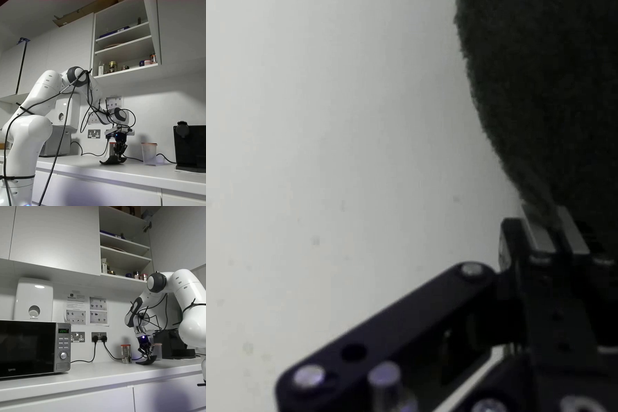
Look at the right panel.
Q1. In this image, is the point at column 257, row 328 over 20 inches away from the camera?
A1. no

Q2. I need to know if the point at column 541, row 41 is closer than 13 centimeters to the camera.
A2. no

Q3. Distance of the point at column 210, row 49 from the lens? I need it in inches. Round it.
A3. I'd say 9 inches.

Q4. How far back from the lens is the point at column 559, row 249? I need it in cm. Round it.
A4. 14 centimeters or so.

